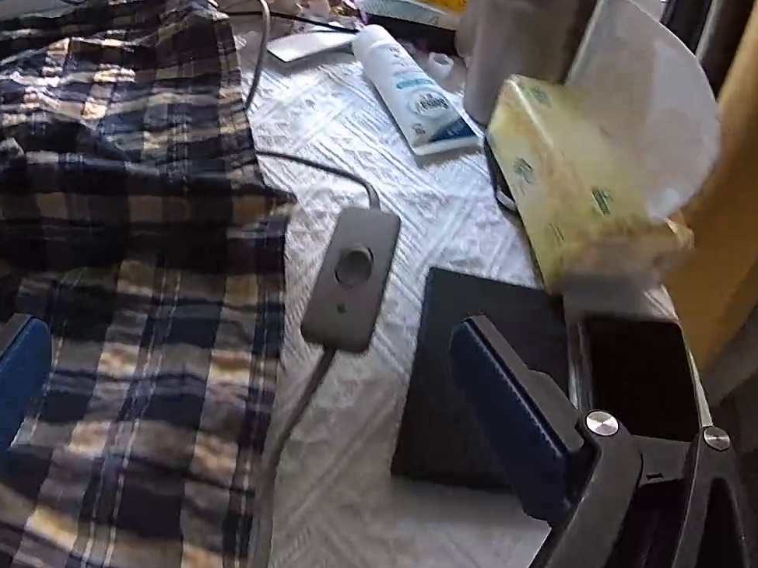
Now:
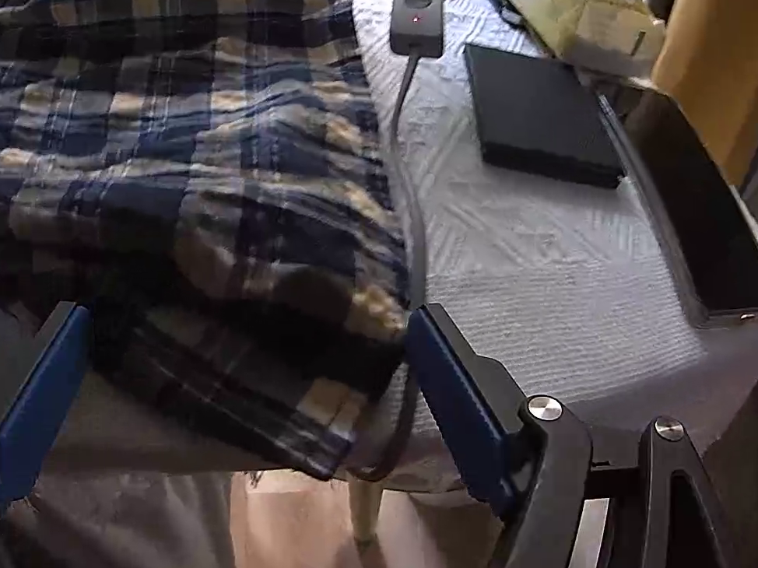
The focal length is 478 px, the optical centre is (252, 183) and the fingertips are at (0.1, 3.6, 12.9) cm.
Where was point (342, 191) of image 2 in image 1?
[176, 560]
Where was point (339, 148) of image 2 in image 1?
[204, 478]
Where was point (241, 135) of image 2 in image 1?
[93, 467]
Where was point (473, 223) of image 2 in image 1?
[348, 555]
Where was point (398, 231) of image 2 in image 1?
out of view
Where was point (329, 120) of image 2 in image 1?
[199, 444]
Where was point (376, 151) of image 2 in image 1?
[251, 476]
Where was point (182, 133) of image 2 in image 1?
[60, 409]
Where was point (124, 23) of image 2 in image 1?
[31, 223]
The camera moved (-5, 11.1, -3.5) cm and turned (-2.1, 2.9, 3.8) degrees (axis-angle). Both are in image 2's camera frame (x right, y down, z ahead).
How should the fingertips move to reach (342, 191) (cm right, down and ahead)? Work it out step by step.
In image 1: (176, 560)
Lens distortion: too large to triangulate
Depth ≈ 15.1 cm
Right of the camera = (x - centre x) × depth / focal length = (342 - 252) × 15.1 / 478 = 2.8 cm
Down from the camera = (y - centre y) × depth / focal length = (191 - 183) × 15.1 / 478 = 0.3 cm
Offset = (right, down, depth) - fingertips = (2.8, 0.3, 15.1) - (0.1, 3.6, 12.9) = (2.7, -3.3, 2.2) cm
Between the fingers? no
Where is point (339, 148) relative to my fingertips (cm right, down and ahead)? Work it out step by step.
In image 1: (204, 478)
Lens distortion: too large to triangulate
Depth ≈ 17.6 cm
Right of the camera = (x - centre x) × depth / focal length = (339 - 252) × 17.6 / 478 = 3.2 cm
Down from the camera = (y - centre y) × depth / focal length = (148 - 183) × 17.6 / 478 = -1.3 cm
Offset = (right, down, depth) - fingertips = (3.2, -1.3, 17.6) - (0.1, 3.6, 12.9) = (3.1, -4.9, 4.7) cm
Between the fingers? no
